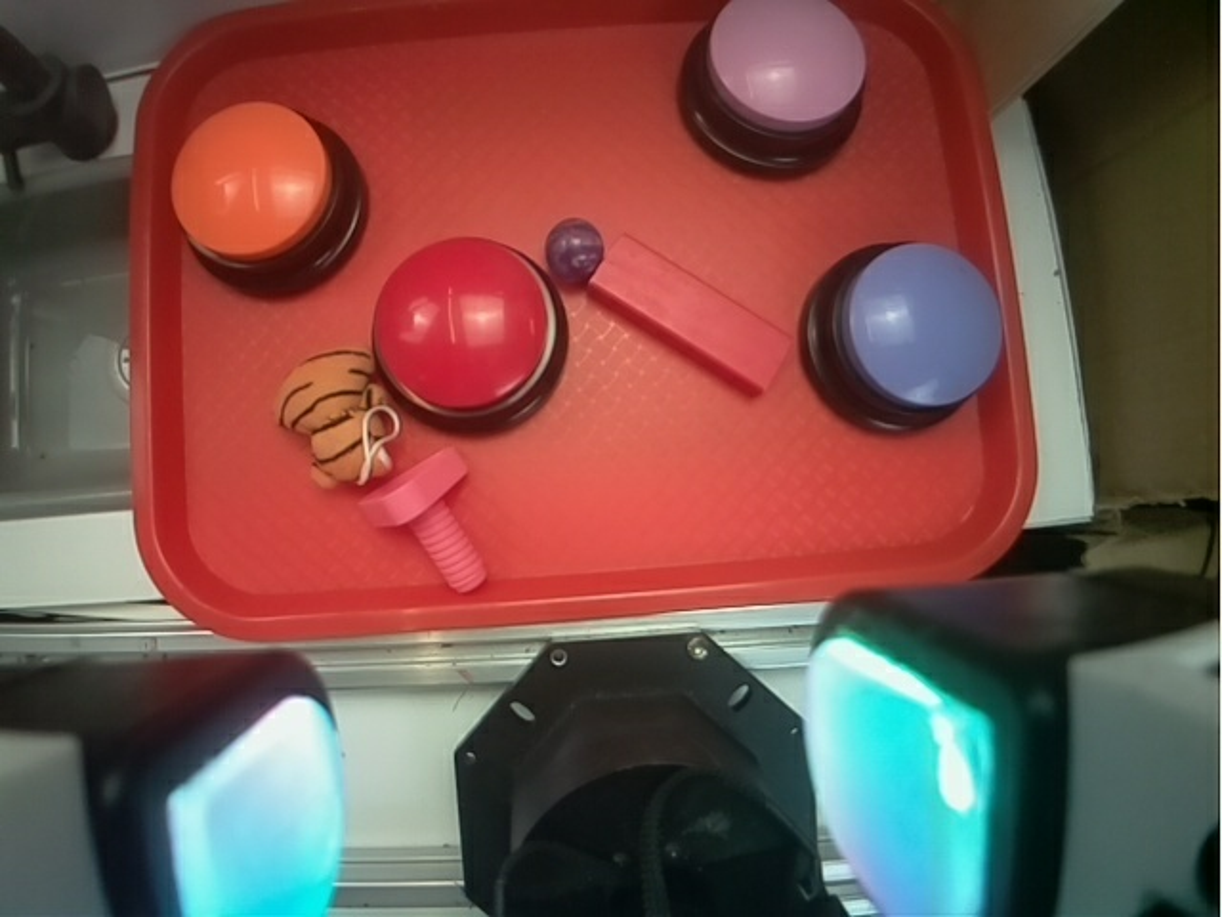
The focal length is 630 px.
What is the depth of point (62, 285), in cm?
29.7
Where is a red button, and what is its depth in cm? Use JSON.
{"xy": [464, 329], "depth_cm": 25.1}
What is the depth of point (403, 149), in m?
0.29
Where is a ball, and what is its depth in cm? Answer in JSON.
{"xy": [573, 247], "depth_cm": 26.6}
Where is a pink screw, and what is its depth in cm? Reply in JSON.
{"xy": [438, 512], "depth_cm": 26.8}
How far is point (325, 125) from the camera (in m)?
0.29
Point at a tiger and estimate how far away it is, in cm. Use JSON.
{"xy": [337, 411], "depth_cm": 25.7}
